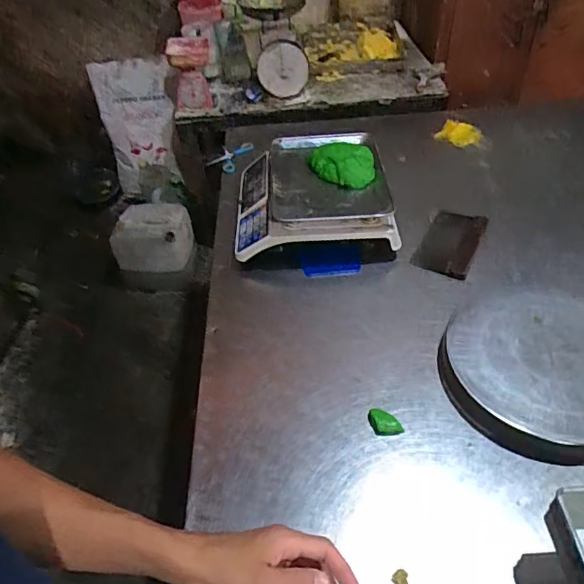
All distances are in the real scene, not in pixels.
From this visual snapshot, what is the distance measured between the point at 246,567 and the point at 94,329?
5.783 feet

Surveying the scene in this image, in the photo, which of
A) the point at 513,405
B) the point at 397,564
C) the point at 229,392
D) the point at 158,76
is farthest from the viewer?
the point at 158,76

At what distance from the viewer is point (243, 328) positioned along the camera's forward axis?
0.907m

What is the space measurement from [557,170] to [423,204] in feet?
1.034

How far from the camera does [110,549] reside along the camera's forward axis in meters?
0.422

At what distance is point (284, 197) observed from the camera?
40.51 inches

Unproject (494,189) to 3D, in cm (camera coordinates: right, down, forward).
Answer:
(48.3, -24.5, 118.1)

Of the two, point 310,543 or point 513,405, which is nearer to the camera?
point 310,543

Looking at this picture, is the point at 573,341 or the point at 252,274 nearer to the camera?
the point at 573,341

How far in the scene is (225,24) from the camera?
1.937 metres

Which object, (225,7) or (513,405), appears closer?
(513,405)

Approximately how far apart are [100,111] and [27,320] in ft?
3.724

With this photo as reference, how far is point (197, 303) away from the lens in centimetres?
197.9

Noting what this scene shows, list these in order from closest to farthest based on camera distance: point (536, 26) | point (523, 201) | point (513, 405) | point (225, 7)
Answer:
1. point (513, 405)
2. point (523, 201)
3. point (536, 26)
4. point (225, 7)

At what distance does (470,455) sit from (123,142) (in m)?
2.294

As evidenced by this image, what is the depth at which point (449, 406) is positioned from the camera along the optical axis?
76.6cm

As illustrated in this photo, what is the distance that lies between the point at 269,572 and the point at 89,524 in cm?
16.1

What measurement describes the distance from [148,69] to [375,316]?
6.628 feet

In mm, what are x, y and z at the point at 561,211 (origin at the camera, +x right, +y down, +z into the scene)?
(605, -180, 1109)

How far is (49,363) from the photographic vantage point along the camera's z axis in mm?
1905

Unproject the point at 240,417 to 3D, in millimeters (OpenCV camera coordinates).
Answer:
(-80, 196, 774)

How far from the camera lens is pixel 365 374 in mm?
818

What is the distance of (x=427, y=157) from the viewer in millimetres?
1271
